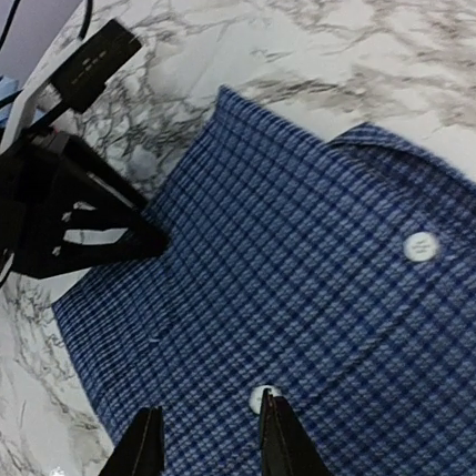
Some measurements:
[request] If one sentence says the cloth at (417, 371) is not left of centre and another says the cloth at (417, 371) is not right of centre, which sentence is wrong, the second or the first?
[reply] the second
[request] Hit the cloth at (417, 371) from its left side, as seen in the image: would it move toward the picture's middle?
[reply] no
